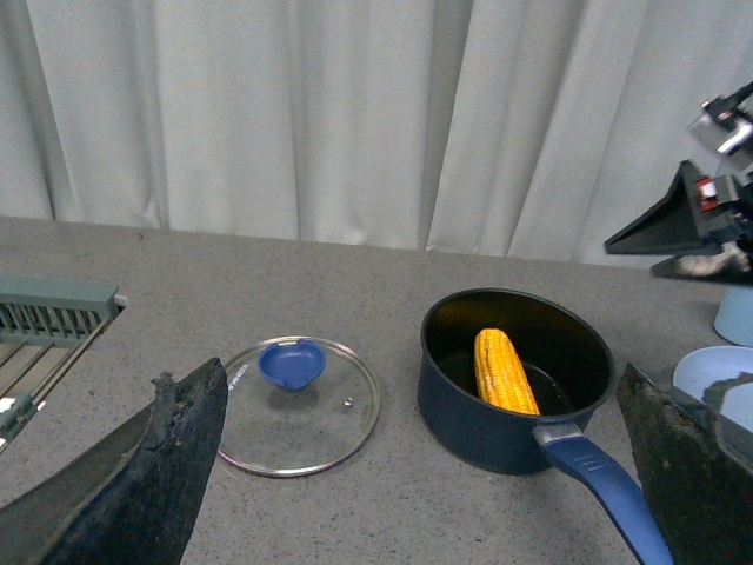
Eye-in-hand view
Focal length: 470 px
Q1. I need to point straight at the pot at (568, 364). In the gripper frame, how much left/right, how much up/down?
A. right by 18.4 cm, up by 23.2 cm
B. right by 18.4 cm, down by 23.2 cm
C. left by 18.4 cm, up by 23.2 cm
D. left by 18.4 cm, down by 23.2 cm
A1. B.

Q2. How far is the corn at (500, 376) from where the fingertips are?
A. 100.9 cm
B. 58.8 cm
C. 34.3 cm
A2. C.

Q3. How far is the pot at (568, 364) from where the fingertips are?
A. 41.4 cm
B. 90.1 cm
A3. A.

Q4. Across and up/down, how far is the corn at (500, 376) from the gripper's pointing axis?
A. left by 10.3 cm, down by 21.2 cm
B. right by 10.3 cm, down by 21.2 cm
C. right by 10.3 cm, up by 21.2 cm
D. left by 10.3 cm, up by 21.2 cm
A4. B.

